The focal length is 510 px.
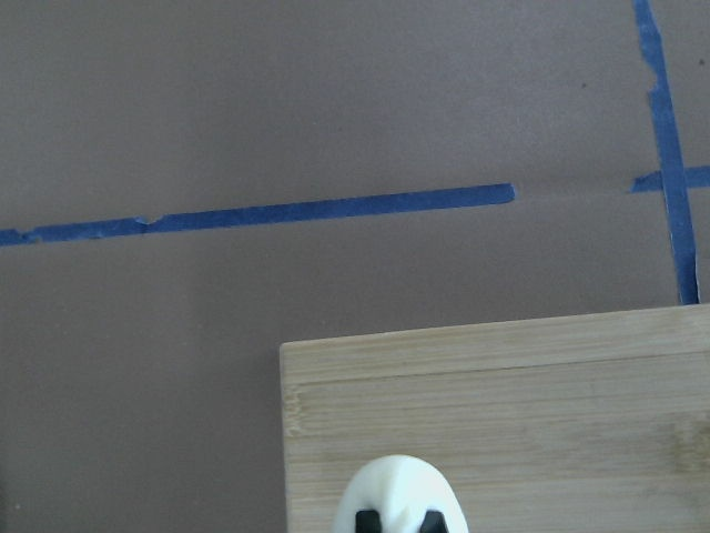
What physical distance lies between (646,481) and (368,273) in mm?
148

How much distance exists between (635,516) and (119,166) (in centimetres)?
30.7

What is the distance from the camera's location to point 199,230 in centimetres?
27.9

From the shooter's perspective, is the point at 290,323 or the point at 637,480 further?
the point at 290,323

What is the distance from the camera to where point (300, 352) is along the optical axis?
0.788 ft

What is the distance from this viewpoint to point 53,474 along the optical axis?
0.267 meters

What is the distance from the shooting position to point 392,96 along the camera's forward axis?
27.4cm

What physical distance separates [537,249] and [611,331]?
0.051 m

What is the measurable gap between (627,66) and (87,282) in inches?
12.06

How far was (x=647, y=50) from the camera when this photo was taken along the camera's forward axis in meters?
0.256

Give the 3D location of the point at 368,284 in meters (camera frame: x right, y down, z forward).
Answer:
(0.006, 0.010, 0.258)

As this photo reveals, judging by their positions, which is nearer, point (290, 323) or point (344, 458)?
point (344, 458)

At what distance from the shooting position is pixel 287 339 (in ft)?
0.851

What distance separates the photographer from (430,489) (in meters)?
0.160

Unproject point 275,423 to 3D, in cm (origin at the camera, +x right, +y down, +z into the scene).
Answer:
(-4.0, 7.8, 25.2)

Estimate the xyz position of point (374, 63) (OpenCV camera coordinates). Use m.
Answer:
(0.010, -0.109, 0.279)

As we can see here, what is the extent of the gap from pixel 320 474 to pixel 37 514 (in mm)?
159

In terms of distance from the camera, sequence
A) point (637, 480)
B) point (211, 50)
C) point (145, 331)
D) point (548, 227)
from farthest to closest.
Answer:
point (211, 50) → point (145, 331) → point (548, 227) → point (637, 480)

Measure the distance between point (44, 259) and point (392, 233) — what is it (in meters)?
0.198

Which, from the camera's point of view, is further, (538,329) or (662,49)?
(662,49)

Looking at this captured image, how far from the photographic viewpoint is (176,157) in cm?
28.9

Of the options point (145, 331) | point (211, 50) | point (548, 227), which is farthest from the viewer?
point (211, 50)

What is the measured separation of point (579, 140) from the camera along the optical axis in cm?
25.3
